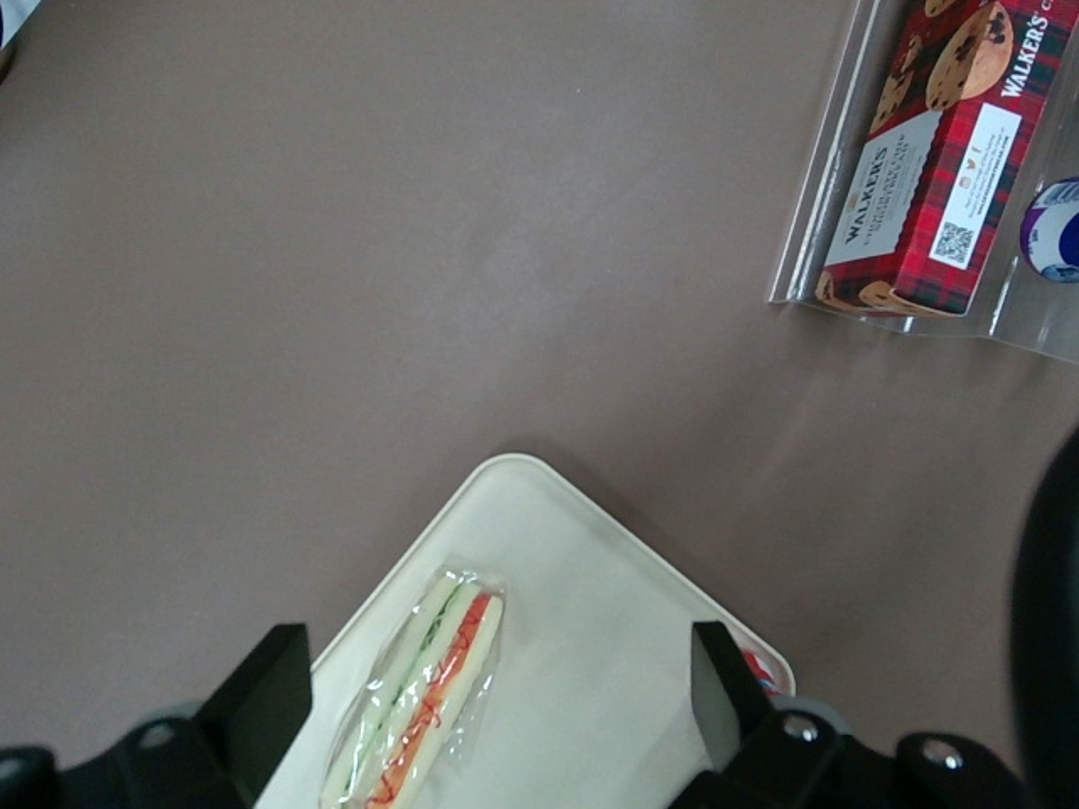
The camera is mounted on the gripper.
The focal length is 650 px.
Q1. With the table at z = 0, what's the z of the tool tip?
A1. Approx. 25.8 cm

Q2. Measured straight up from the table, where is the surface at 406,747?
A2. Approx. 2.5 cm

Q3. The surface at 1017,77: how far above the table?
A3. Approx. 10.4 cm

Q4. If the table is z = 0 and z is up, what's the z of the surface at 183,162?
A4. Approx. 0.0 cm

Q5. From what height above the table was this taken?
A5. Approx. 40.7 cm

